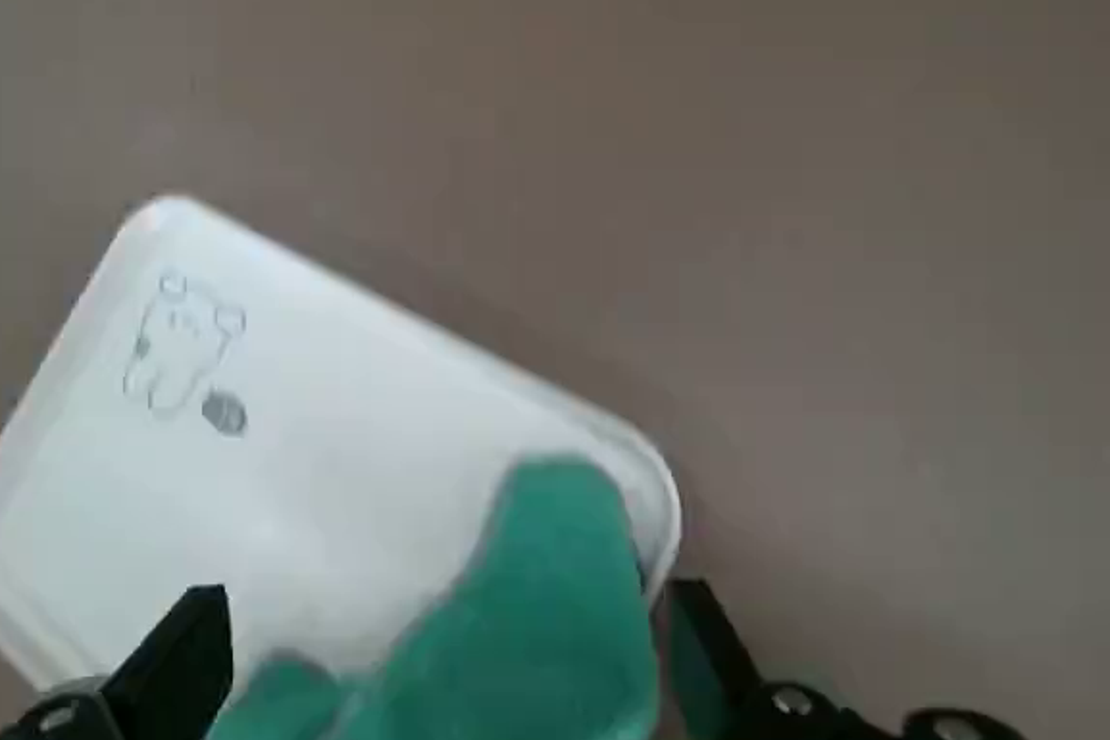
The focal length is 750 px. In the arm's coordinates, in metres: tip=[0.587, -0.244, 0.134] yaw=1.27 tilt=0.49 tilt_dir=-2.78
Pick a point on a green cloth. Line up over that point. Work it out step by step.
Green cloth: pixel (522, 683)
Going straight down, the gripper lands at: (572, 564)
Error right in the image ≈ -0.016 m
Error up in the image ≈ -0.037 m
Image right, in the arm's axes = (cos(yaw), sin(yaw)) = (cos(1.27), sin(1.27)) = (0.296, 0.955)
Image up, in the arm's axes = (-sin(yaw), cos(yaw)) = (-0.955, 0.296)
Move = error right × image right + error up × image up = -0.016 × (0.296, 0.955) + (-0.037) × (-0.955, 0.296) = (0.031, -0.026) m
New position = tip + move = (0.587, -0.244) + (0.031, -0.026) = (0.618, -0.270) m
Length of the move = √(0.031² + (-0.026)²) = 0.040 m
Lined up already (within 0.02 m)? 0.040 ≥ 0.02, so no
